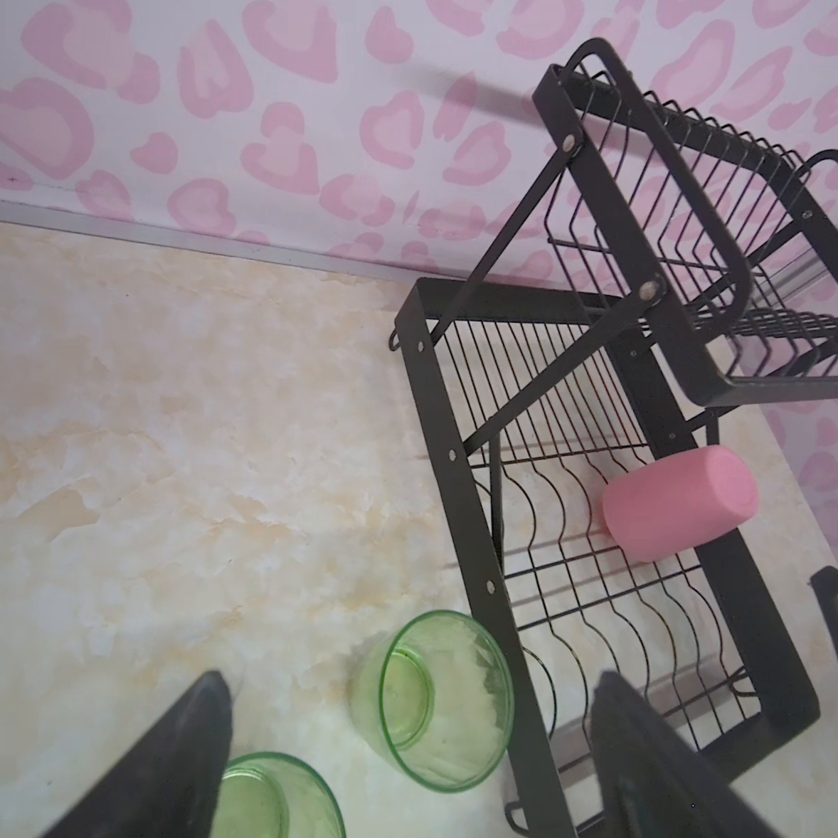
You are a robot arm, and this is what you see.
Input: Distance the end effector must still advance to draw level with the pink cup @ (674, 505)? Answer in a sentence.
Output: In the gripper's forward direction, the gap from the tips to the pink cup @ (674, 505) measures 10.3 in.
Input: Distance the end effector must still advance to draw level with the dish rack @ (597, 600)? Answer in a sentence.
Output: In the gripper's forward direction, the gap from the tips to the dish rack @ (597, 600) measures 9.8 in.
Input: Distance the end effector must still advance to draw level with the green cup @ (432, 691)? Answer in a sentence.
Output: In the gripper's forward direction, the gap from the tips to the green cup @ (432, 691) measures 6.4 in.
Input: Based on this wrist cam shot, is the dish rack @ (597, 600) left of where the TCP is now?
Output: No.
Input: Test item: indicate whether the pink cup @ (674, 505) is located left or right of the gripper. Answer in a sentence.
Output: The lateral correction needed for the pink cup @ (674, 505) is to the right.
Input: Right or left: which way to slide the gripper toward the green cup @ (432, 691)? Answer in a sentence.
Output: The lateral correction needed for the green cup @ (432, 691) is to the right.
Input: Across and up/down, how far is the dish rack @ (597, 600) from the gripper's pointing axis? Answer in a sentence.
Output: The sideways and vertical offset from the gripper's axis to the dish rack @ (597, 600) is 6.8 in to the right and 9.0 in down.
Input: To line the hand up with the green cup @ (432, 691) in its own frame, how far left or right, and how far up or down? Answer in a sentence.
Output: To center the green cup @ (432, 691) on the tool axis, the gripper moves 0.8 in to the right and 8.7 in down.
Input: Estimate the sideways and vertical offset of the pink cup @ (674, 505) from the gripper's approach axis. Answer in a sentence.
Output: Aligning the claw with the pink cup @ (674, 505) in gripper coordinates takes 8.9 in to the right and 5.6 in down.
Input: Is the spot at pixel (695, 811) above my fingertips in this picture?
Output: No.
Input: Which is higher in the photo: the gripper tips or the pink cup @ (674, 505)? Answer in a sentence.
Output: The pink cup @ (674, 505) is higher in the photo.
